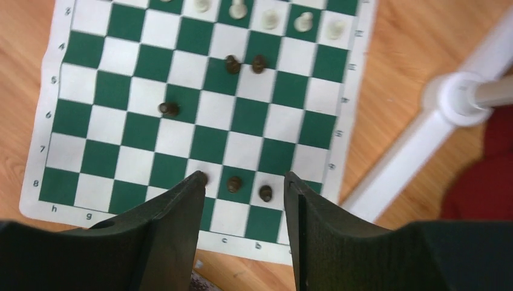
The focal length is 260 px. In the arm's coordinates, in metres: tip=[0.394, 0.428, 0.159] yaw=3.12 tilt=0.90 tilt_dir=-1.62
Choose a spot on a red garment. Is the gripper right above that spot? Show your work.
Red garment: pixel (478, 199)
Going straight down, the gripper lands at: (244, 166)
Offset right in the picture ≈ 0.228 m
Offset up in the picture ≈ -0.030 m
Picture right, in the arm's axes = (cos(yaw), sin(yaw)) = (cos(3.12), sin(3.12)) = (-1.000, 0.022)
Picture up, in the arm's axes = (-sin(yaw), cos(yaw)) = (-0.022, -1.000)
Move = offset right × picture right + offset up × picture up = 0.228 × (-1.000, 0.022) + (-0.030) × (-0.022, -1.000) = (-0.227, 0.035) m
New position = tip + move = (0.394, 0.428) + (-0.227, 0.035) = (0.167, 0.463) m
Length of the move = √((-0.227)² + 0.035²) = 0.230 m
Lined up (within 0.02 m)? 0.230 ≥ 0.02, so no
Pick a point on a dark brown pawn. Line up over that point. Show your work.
Dark brown pawn: pixel (232, 63)
Going straight down, the gripper lands at: (244, 166)
Offset right in the picture ≈ -0.012 m
Offset up in the picture ≈ 0.102 m
Picture right, in the arm's axes = (cos(yaw), sin(yaw)) = (cos(3.12), sin(3.12)) = (-1.000, 0.022)
Picture up, in the arm's axes = (-sin(yaw), cos(yaw)) = (-0.022, -1.000)
Move = offset right × picture right + offset up × picture up = -0.012 × (-1.000, 0.022) + 0.102 × (-0.022, -1.000) = (0.010, -0.102) m
New position = tip + move = (0.394, 0.428) + (0.010, -0.102) = (0.404, 0.326) m
Length of the move = √(0.010² + (-0.102)²) = 0.102 m
Lined up before the move (within 0.02 m)? 0.102 ≥ 0.02, so no
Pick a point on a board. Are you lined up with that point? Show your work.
Board: pixel (138, 51)
Going straight down, the gripper lands at: (244, 166)
Offset right in the picture ≈ -0.114 m
Offset up in the picture ≈ 0.122 m
Picture right, in the arm's axes = (cos(yaw), sin(yaw)) = (cos(3.12), sin(3.12)) = (-1.000, 0.022)
Picture up, in the arm's axes = (-sin(yaw), cos(yaw)) = (-0.022, -1.000)
Move = offset right × picture right + offset up × picture up = -0.114 × (-1.000, 0.022) + 0.122 × (-0.022, -1.000) = (0.111, -0.125) m
New position = tip + move = (0.394, 0.428) + (0.111, -0.125) = (0.505, 0.303) m
Length of the move = √(0.111² + (-0.125)²) = 0.167 m
Lined up (within 0.02 m)? 0.167 ≥ 0.02, so no
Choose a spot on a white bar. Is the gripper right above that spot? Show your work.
White bar: pixel (430, 130)
Going straight down, the gripper lands at: (244, 166)
Offset right in the picture ≈ 0.191 m
Offset up in the picture ≈ 0.039 m
Picture right, in the arm's axes = (cos(yaw), sin(yaw)) = (cos(3.12), sin(3.12)) = (-1.000, 0.022)
Picture up, in the arm's axes = (-sin(yaw), cos(yaw)) = (-0.022, -1.000)
Move = offset right × picture right + offset up × picture up = 0.191 × (-1.000, 0.022) + 0.039 × (-0.022, -1.000) = (-0.192, -0.035) m
New position = tip + move = (0.394, 0.428) + (-0.192, -0.035) = (0.202, 0.393) m
Length of the move = √((-0.192)² + (-0.035)²) = 0.195 m
Lined up (within 0.02 m)? 0.195 ≥ 0.02, so no
